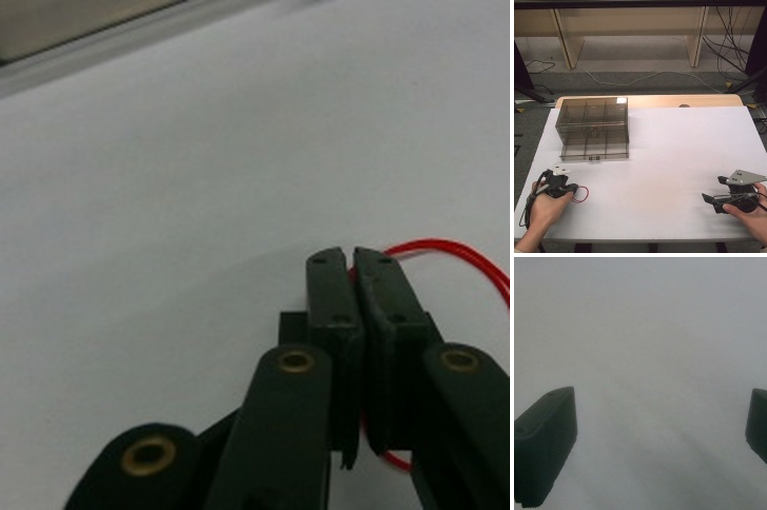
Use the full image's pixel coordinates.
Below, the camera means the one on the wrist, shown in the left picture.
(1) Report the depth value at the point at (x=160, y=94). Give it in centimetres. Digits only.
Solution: 13.5
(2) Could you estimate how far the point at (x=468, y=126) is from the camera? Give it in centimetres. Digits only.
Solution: 12.4
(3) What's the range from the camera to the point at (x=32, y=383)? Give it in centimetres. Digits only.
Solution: 11.2
